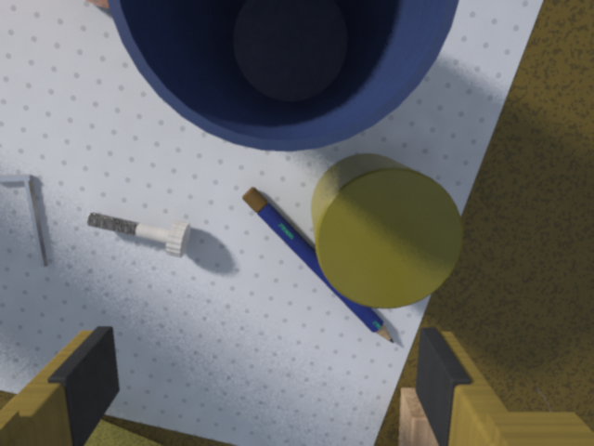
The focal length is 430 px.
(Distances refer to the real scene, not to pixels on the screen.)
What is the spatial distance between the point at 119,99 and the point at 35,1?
0.06 m

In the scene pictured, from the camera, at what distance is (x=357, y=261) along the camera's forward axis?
17.5 cm

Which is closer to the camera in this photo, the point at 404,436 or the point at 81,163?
the point at 81,163

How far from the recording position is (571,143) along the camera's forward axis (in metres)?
0.23

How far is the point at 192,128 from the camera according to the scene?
227mm

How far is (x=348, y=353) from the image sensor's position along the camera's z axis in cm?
25.9

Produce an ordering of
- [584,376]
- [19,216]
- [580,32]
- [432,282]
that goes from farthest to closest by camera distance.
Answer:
[584,376], [19,216], [580,32], [432,282]

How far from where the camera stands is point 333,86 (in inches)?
7.95

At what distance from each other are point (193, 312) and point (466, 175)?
6.82 inches

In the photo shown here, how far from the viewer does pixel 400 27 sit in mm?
138

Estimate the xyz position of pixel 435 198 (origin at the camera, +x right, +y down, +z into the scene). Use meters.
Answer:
(0.055, -0.010, 0.169)

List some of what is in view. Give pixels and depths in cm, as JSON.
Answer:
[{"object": "pen", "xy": [309, 256], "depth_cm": 23.4}, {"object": "bolt", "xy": [146, 230], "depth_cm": 22.7}, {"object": "hex key", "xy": [32, 211], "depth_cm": 23.4}, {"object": "cylinder", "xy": [384, 231], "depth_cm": 17.2}, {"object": "cup", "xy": [283, 62], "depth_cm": 21.5}]

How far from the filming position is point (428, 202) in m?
0.17

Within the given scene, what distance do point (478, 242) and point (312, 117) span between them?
141 millimetres

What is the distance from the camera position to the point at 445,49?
217mm

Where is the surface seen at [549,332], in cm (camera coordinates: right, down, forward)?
(15.1, 6.5, 25.6)

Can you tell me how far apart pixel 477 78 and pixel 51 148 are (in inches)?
8.94

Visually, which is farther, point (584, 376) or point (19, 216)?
point (584, 376)
